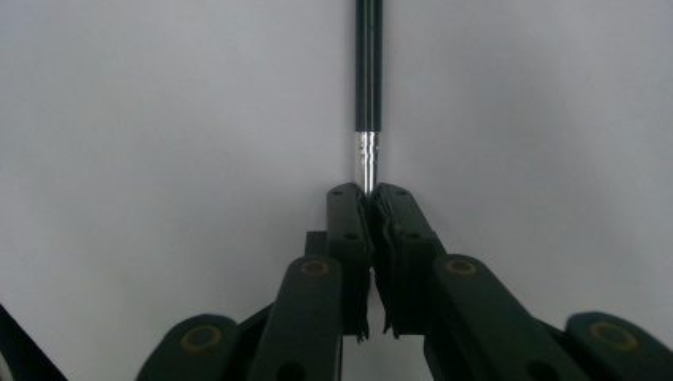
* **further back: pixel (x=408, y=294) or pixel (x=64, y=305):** pixel (x=64, y=305)
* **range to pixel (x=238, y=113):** 0.10 metres
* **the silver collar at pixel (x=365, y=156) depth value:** 0.10 metres
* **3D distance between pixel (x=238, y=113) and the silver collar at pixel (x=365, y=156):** 0.04 metres
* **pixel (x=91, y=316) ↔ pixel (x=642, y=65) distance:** 0.19 metres
